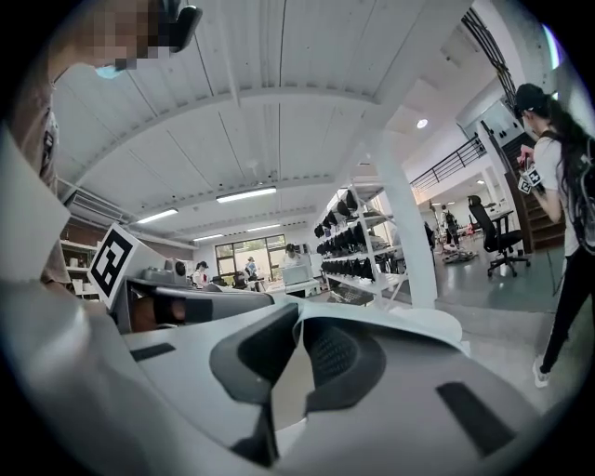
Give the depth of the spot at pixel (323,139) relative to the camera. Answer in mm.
Along the camera's viewing axis, the spot at pixel (323,139) is 1992 mm out.

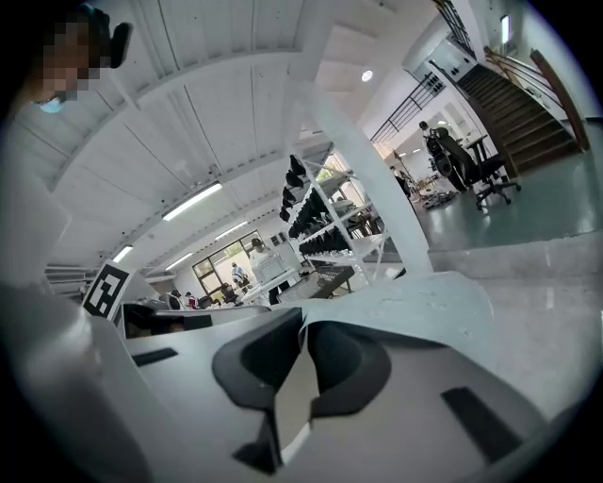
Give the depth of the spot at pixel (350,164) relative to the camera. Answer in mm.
Along the camera's viewing axis, the spot at pixel (350,164) is 1292 mm out.

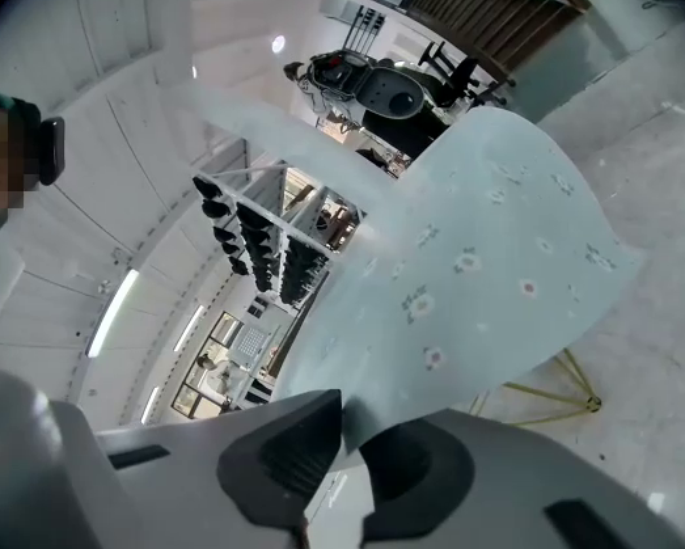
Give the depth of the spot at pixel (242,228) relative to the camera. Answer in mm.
Along the camera's viewing axis, the spot at pixel (242,228) is 1413 mm out.

